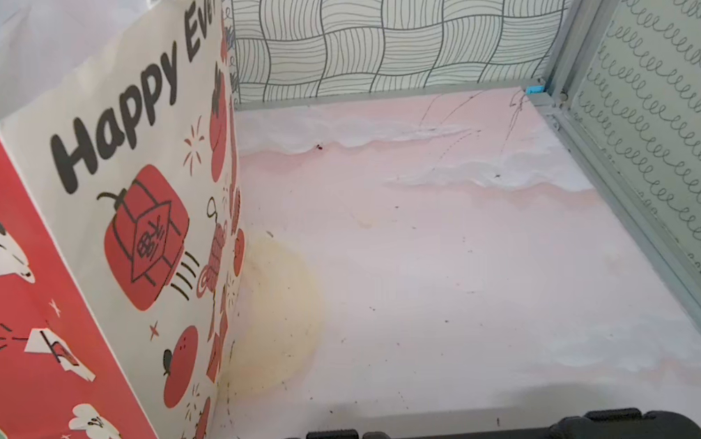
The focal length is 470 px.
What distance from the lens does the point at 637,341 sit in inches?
15.88

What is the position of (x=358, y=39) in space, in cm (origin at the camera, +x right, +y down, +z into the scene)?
(0.3, -19.7, 56.9)

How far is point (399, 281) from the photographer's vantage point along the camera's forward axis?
0.415 meters

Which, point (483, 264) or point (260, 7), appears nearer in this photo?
point (483, 264)

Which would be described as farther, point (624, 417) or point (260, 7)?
point (260, 7)

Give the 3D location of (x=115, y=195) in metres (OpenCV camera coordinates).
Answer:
(-0.077, -0.008, 0.141)

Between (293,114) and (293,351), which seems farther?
(293,114)

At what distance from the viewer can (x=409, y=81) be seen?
2.052 feet

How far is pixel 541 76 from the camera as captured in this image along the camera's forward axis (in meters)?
0.661

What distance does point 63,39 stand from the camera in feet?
0.900

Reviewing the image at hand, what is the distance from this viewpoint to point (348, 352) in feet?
1.195

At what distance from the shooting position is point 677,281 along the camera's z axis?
1.510 feet

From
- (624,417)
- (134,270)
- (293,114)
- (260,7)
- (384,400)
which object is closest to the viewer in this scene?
(134,270)

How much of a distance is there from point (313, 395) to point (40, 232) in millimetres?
253

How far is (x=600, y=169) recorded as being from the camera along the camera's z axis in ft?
1.817

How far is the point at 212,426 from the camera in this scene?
312 mm

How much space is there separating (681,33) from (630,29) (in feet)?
0.218

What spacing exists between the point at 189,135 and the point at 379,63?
1.478 feet

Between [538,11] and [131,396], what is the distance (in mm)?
590

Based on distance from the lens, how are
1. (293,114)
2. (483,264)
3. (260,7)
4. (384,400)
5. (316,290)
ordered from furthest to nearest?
1. (293,114)
2. (260,7)
3. (483,264)
4. (316,290)
5. (384,400)

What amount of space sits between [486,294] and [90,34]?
0.351 m

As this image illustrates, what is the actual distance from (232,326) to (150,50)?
260mm

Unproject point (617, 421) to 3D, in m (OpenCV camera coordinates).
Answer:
(0.136, 0.101, 0.293)
